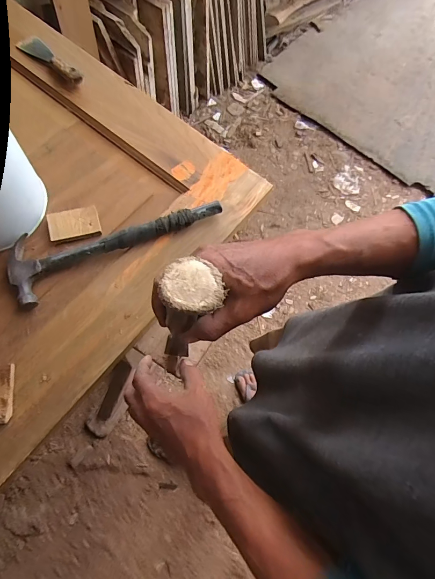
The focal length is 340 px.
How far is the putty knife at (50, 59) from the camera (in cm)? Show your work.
Opposite edges: (22, 41), (82, 80)
True span across the line of sight: about 13.6 cm
Span in pixels = sqrt((82 - 22)^2 + (80 - 41)^2) = 72 px
Distance = focal length * true span / span in pixels = 340 * 13.6 / 72 = 64.2 cm
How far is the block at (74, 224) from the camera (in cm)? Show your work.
Opposite edges: (48, 230), (99, 220)
True span across the line of sight: about 8.5 cm
Span in pixels = sqrt((99 - 48)^2 + (230 - 220)^2) = 52 px
Distance = focal length * true span / span in pixels = 340 * 8.5 / 52 = 55.6 cm
